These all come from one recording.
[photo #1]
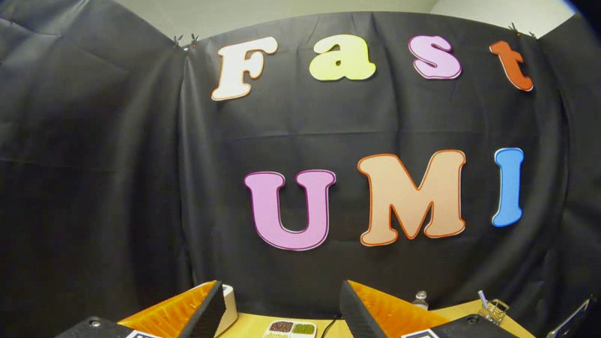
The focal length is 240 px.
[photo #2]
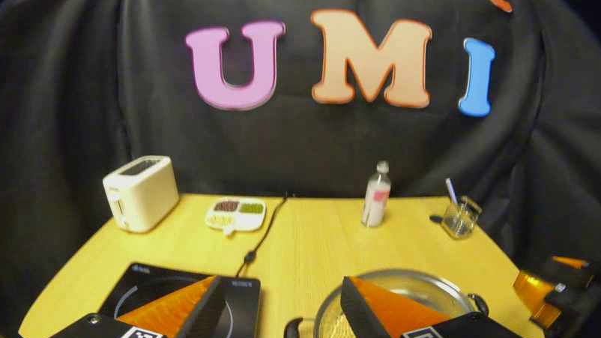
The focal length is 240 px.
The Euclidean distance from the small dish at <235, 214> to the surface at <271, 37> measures 56.8 centimetres.
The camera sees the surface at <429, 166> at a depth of 71.7 centimetres.
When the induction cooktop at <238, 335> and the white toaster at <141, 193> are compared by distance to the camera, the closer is the induction cooktop.
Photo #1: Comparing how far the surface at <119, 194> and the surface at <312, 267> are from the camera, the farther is the surface at <312, 267>.
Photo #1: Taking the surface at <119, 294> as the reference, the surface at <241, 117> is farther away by 34.3 centimetres.
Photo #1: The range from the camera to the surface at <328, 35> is 74.0 centimetres.
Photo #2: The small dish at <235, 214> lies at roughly 64.3 centimetres from the camera.
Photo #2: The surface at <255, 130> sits 69.7 centimetres from the camera.
